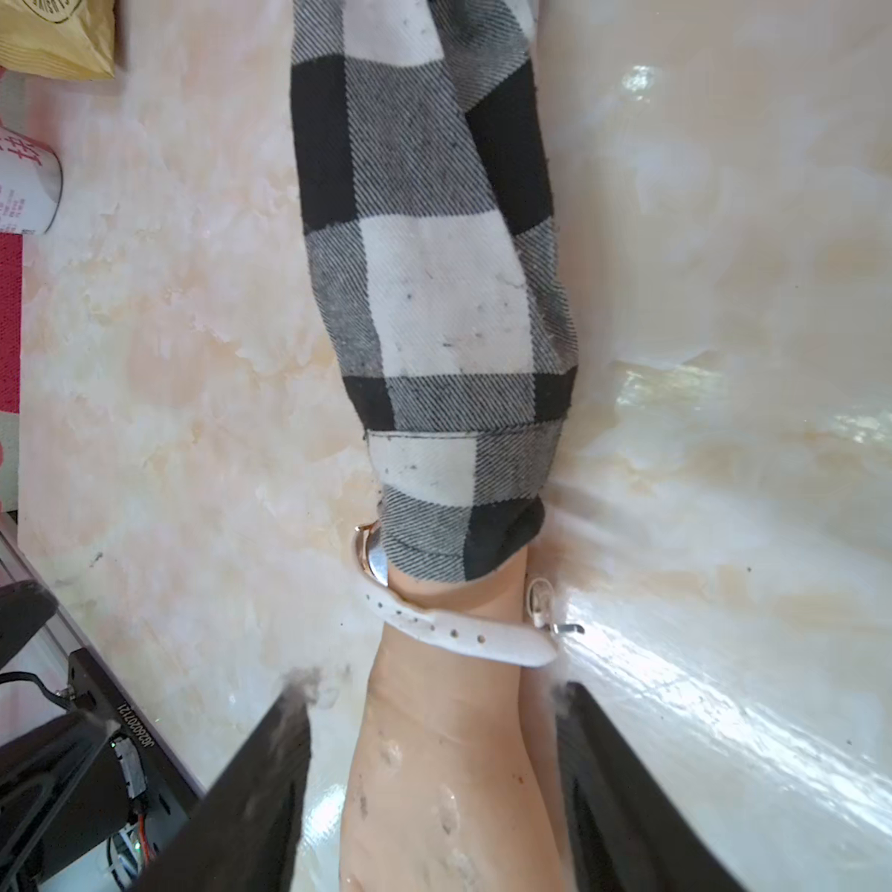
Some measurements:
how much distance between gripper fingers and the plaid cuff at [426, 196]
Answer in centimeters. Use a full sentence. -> The straight-line distance between the gripper tips and the plaid cuff is 10.9 cm.
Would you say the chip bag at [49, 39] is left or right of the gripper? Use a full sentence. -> Horizontally, the chip bag is offset from the gripper to the left.
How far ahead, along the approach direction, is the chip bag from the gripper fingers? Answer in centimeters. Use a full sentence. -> The along-axis distance from the fingertips to the chip bag works out to 29.9 cm.
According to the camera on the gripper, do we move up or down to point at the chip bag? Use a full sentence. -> Pointing the TCP at the chip bag means moving it in the image up.
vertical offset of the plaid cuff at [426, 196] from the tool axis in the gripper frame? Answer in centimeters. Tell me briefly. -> Shift 8.3 cm up.
